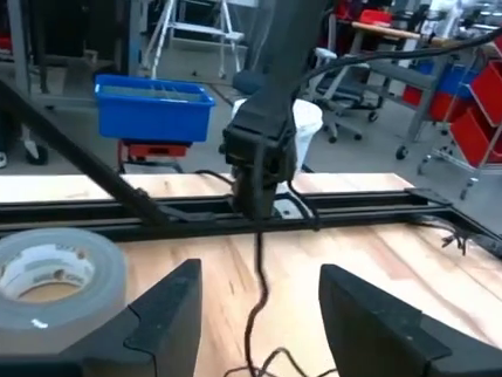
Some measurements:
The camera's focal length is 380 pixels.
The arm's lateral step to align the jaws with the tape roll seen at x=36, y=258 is 19.3 centimetres to the left.
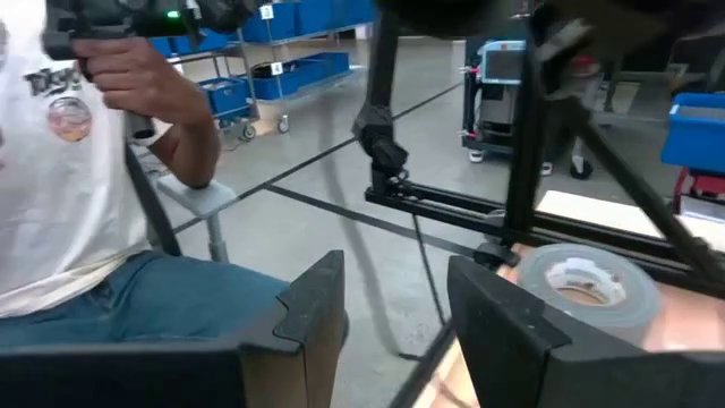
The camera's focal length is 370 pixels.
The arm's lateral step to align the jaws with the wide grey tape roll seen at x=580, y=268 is 24.5 centimetres to the right.
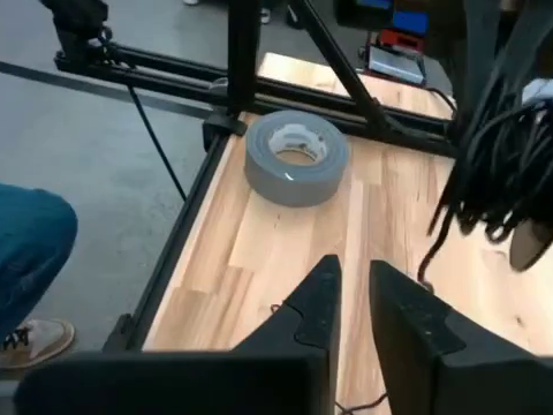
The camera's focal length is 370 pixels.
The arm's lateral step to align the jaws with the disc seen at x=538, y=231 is 5.3 centimetres to the right.
